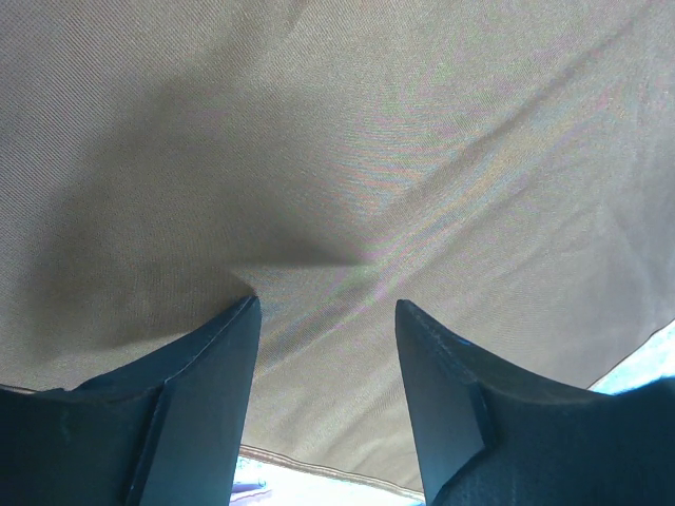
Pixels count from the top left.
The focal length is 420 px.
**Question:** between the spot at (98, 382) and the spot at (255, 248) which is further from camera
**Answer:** The spot at (255, 248)

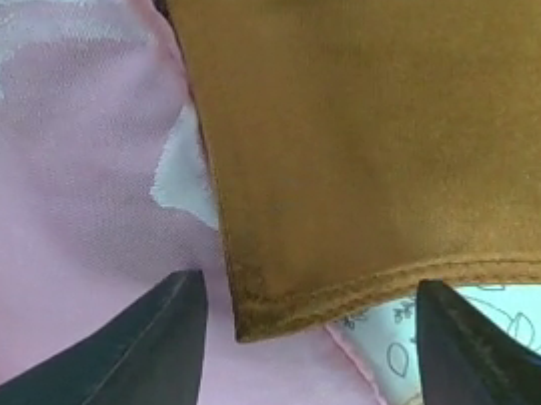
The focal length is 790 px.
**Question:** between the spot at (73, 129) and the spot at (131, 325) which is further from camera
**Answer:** The spot at (73, 129)

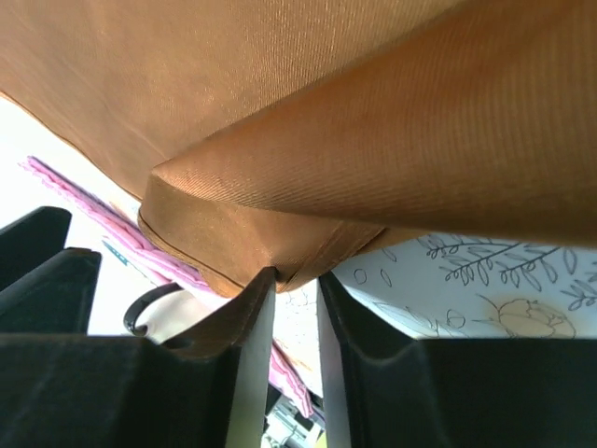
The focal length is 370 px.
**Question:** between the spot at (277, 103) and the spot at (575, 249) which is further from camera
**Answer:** The spot at (277, 103)

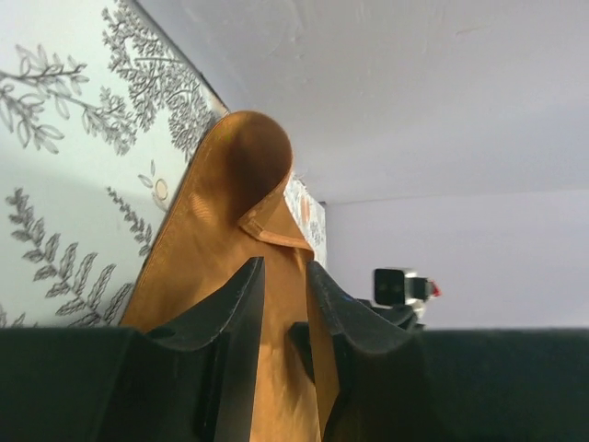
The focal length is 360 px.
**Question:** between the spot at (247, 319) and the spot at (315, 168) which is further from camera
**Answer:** The spot at (315, 168)

